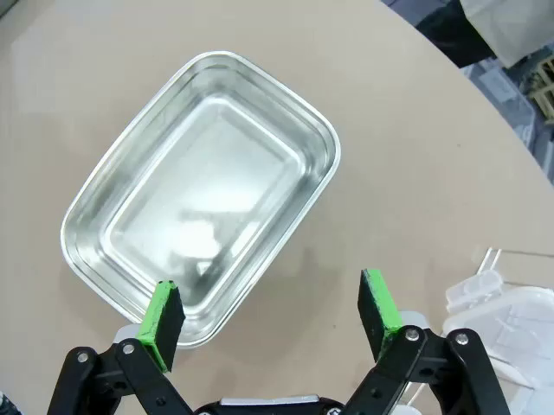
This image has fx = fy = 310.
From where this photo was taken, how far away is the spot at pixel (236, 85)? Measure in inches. That's 9.8 in.
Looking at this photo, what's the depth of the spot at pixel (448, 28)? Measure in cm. The camera is 53.0 cm from the spot at pixel (448, 28).
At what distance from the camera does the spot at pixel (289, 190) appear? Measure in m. 0.255 m, roughly.
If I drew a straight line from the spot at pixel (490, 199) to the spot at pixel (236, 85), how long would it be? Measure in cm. roughly 28.9 cm
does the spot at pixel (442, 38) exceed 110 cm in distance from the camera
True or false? false
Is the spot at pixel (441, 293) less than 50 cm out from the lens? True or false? true
